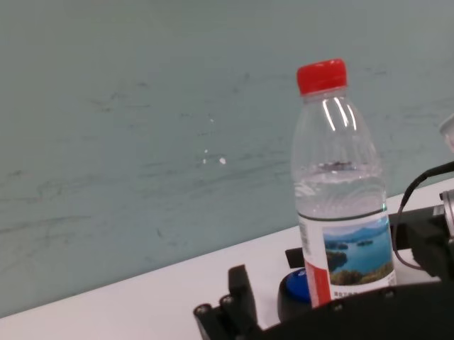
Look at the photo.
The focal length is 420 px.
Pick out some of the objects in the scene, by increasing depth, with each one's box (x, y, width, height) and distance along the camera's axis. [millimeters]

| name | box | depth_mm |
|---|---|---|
| clear plastic water bottle | [292, 59, 103, 248] | 276 |
| blue and black object | [277, 248, 34, 74] | 372 |

